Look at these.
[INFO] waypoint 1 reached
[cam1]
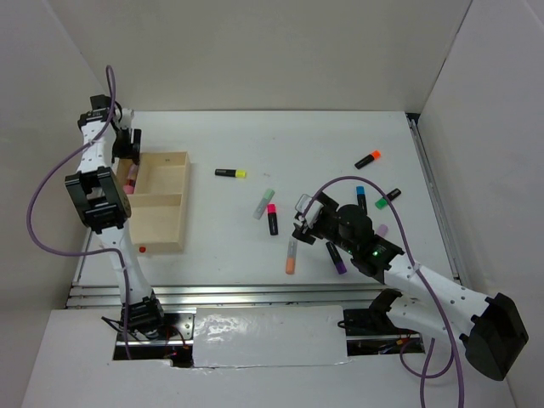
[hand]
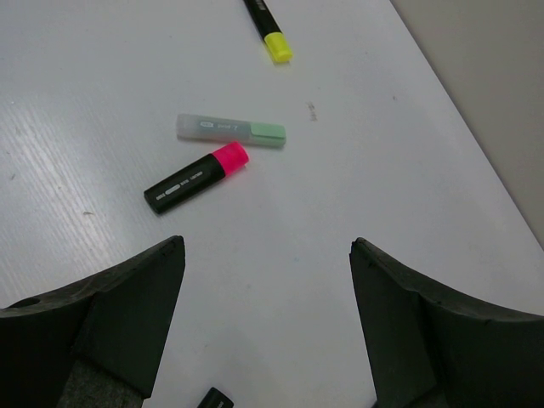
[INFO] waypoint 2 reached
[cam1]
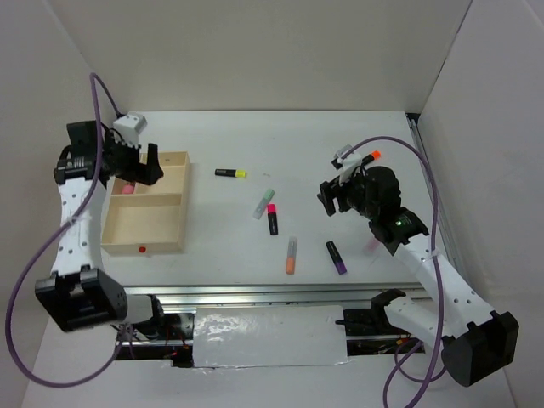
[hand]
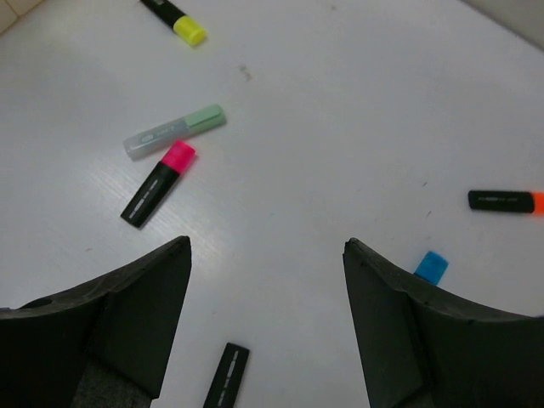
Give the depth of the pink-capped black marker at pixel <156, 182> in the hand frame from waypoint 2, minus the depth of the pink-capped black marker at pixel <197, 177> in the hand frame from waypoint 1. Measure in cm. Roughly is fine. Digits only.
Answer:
5
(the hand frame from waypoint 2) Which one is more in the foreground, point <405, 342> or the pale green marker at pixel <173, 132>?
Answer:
point <405, 342>
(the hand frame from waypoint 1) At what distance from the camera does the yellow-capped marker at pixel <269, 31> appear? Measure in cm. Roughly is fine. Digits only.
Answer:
41
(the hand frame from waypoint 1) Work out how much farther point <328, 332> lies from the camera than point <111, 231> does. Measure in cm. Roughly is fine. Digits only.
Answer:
6
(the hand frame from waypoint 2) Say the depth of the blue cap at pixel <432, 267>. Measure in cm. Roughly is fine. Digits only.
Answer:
36
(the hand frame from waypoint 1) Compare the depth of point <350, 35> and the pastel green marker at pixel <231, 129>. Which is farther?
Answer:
point <350, 35>
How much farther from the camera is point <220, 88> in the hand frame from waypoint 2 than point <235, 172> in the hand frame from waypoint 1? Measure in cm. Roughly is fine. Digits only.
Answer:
7
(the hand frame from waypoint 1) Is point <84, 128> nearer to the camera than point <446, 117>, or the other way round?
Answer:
point <84, 128>
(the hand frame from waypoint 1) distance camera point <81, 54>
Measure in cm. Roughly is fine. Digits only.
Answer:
30
